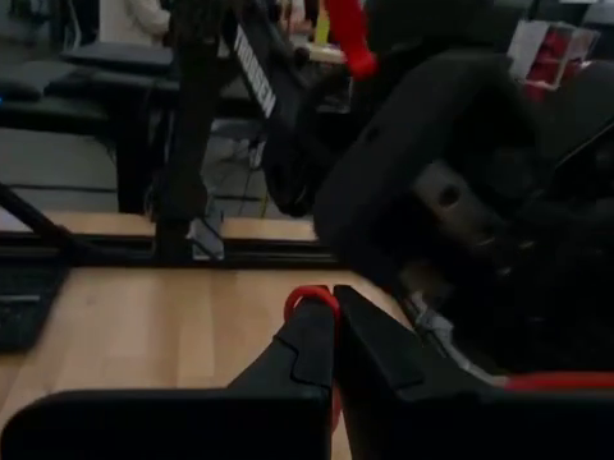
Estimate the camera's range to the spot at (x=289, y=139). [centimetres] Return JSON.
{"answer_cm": 25.3}
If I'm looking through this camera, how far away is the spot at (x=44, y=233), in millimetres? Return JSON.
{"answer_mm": 601}
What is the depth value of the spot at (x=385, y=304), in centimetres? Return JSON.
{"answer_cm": 68.6}
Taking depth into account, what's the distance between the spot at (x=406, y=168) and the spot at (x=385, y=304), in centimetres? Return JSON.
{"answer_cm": 60.6}
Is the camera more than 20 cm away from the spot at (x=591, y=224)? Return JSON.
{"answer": false}
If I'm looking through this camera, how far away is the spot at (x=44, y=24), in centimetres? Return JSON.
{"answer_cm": 470.7}
